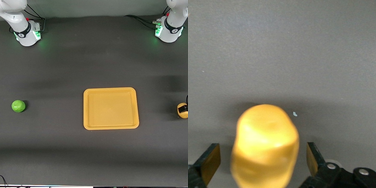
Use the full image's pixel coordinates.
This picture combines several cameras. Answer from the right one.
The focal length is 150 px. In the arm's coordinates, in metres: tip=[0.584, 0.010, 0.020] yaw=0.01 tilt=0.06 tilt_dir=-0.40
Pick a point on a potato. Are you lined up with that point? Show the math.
Potato: pixel (264, 146)
Going straight down, the gripper lands at: (264, 153)
Error right in the picture ≈ 0.001 m
Error up in the picture ≈ 0.021 m
Picture right, in the arm's axes = (cos(yaw), sin(yaw)) = (cos(0.01), sin(0.01)) = (1.000, 0.010)
Picture up, in the arm's axes = (-sin(yaw), cos(yaw)) = (-0.010, 1.000)
Move = error right × picture right + error up × picture up = 0.001 × (1.000, 0.010) + 0.021 × (-0.010, 1.000) = (0.001, 0.021) m
Target = tip + move = (0.584, 0.010) + (0.001, 0.021) = (0.585, 0.031) m
Length of the move = √(0.001² + 0.021²) = 0.021 m
Lined up (within 0.02 m)? 0.021 ≥ 0.02, so no
